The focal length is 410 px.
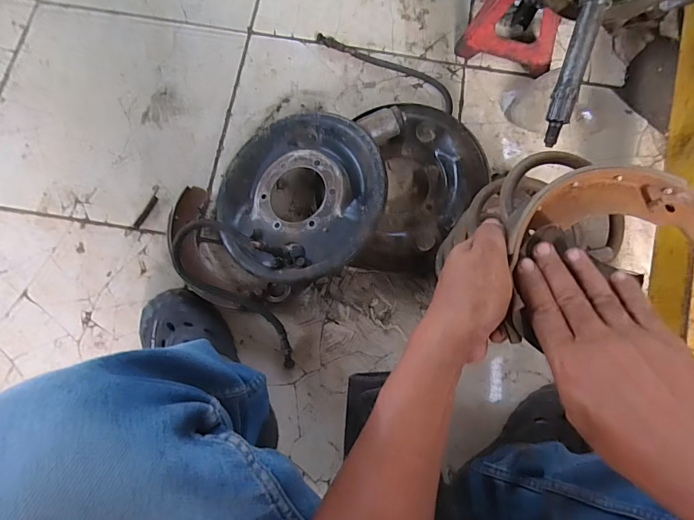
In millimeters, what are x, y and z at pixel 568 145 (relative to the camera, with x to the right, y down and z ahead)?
(393, -203, 719)

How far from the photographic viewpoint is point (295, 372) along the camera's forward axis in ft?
2.037

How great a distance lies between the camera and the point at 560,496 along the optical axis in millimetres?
434

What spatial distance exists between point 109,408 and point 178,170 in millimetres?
562

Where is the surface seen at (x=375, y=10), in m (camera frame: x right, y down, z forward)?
(0.053, -0.466, 0.759)

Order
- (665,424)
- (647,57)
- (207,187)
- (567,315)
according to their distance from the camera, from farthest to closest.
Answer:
(647,57) > (207,187) > (567,315) > (665,424)

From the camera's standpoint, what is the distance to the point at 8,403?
7.17 inches

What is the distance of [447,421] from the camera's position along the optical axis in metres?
0.277

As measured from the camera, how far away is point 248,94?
28.20 inches

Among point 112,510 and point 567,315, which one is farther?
point 567,315

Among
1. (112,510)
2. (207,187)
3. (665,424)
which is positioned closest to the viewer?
(112,510)

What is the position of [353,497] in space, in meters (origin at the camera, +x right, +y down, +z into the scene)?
(0.004, 0.143, 0.245)

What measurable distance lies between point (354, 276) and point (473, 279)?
1.238 ft

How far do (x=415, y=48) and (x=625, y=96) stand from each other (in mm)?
401

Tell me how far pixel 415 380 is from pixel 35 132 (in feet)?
2.514

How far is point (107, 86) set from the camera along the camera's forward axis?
0.708 m

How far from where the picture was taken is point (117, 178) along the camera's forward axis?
0.675 meters

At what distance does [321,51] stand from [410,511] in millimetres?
731

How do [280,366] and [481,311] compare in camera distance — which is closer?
[481,311]

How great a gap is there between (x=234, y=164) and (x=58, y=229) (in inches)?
11.83

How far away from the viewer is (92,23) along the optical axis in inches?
28.88

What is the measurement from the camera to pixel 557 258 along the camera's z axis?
1.010 feet

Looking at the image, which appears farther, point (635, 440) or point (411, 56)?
point (411, 56)
